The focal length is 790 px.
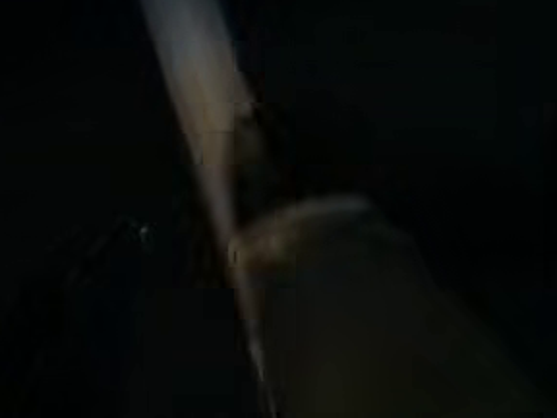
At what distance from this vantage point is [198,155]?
612mm

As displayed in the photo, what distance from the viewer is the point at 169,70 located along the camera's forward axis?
1.962 ft

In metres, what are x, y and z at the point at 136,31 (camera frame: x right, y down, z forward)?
(-0.108, -0.137, 0.591)

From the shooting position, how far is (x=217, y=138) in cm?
61.1

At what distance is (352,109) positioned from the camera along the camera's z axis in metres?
0.603

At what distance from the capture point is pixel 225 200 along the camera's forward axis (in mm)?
622

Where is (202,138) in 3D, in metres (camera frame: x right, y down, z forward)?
(-0.059, -0.057, 0.610)

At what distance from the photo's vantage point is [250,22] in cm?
58.9

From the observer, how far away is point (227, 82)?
1.967 feet

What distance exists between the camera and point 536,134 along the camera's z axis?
0.610m

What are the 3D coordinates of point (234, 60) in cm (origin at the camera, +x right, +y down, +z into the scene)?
(-3.3, -11.5, 59.5)

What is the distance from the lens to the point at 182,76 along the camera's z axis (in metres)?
0.599
